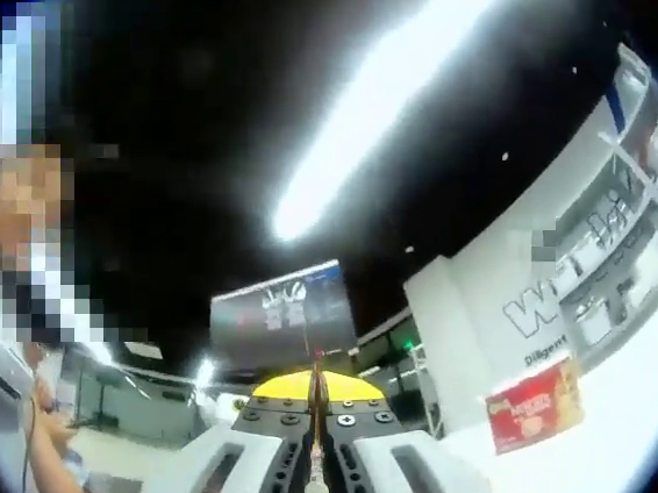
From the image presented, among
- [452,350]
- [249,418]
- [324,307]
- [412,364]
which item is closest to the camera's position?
[249,418]

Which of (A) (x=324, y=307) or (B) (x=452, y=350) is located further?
(B) (x=452, y=350)

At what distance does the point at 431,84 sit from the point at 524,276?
2.135 m

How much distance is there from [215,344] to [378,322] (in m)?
3.425

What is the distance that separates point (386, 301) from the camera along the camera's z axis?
3497 mm

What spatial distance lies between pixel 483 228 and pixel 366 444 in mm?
3191

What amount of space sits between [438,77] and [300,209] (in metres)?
1.610

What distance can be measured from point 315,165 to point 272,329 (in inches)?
49.67

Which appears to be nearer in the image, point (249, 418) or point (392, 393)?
point (249, 418)

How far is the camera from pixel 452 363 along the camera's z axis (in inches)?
89.27

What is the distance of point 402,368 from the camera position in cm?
342.7

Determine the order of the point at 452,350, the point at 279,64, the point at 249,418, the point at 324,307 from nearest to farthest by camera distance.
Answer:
the point at 249,418, the point at 324,307, the point at 279,64, the point at 452,350

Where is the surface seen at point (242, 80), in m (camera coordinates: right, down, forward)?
(-0.592, -1.177, 1.365)

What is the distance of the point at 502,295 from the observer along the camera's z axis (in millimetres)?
2223

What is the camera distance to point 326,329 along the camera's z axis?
77.5cm

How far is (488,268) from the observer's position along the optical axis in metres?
2.470

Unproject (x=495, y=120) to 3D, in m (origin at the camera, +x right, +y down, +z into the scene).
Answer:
(1.555, -1.179, 1.665)

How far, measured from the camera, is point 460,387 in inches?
80.91

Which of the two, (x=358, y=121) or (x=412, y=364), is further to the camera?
(x=412, y=364)

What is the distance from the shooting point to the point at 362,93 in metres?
1.368

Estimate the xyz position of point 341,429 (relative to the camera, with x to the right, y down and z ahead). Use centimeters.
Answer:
(0.5, 6.1, 6.6)

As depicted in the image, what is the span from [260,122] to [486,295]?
287.4cm

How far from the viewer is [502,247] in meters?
2.372
